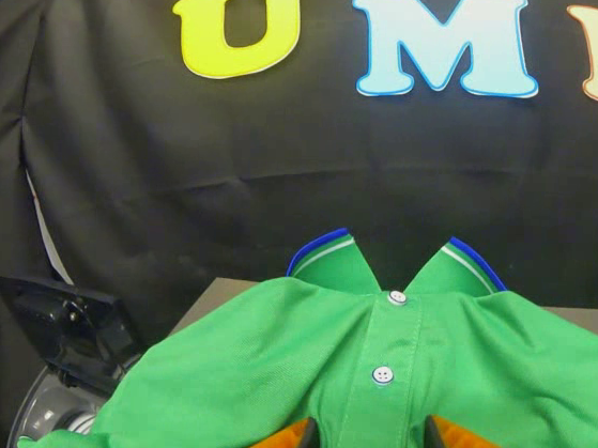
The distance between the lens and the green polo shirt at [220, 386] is 5.5 inches.
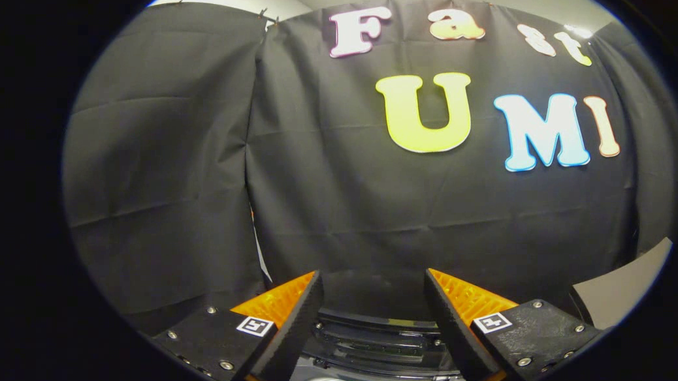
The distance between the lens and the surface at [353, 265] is 27.0 inches.
